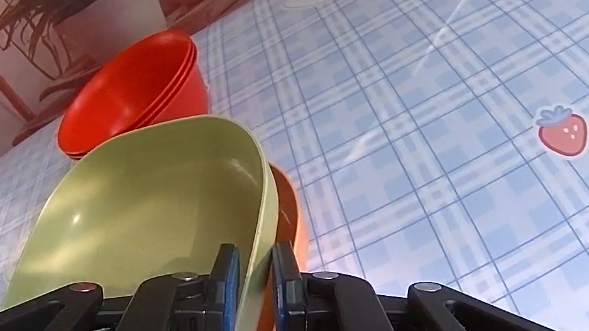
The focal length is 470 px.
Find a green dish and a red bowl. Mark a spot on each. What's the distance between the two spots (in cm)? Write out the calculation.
Green dish: at (151, 205), depth ≈ 20.4 cm
Red bowl: at (131, 92), depth ≈ 36.3 cm
Offset across the image ≈ 8.6 cm
Depth offset = 36.3 - 20.4 = 15.9 cm
Straight-line distance = √(offset across the image² + depth offset²) = √(8.6² + 15.9²) = 18.1 cm
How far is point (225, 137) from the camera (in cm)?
18.3
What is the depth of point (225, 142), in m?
0.184
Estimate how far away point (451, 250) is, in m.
0.180
